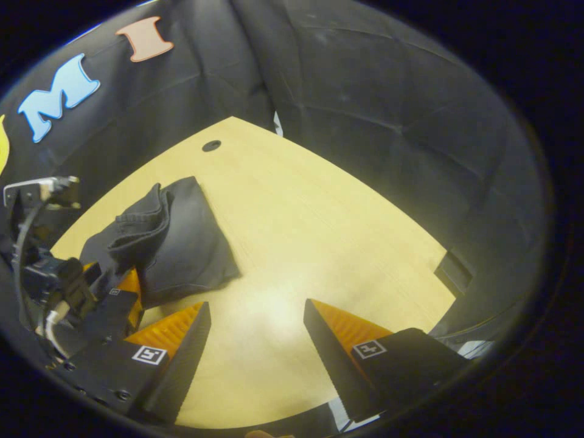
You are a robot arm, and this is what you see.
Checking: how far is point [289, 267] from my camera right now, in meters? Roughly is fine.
Looks like 0.26m.

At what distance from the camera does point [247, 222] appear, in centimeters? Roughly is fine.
Depth: 30cm.

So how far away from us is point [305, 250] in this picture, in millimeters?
274mm, roughly.

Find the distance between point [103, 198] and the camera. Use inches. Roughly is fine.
That's 16in.

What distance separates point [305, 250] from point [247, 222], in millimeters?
That's roughly 105mm.

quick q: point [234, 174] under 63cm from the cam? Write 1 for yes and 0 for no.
1

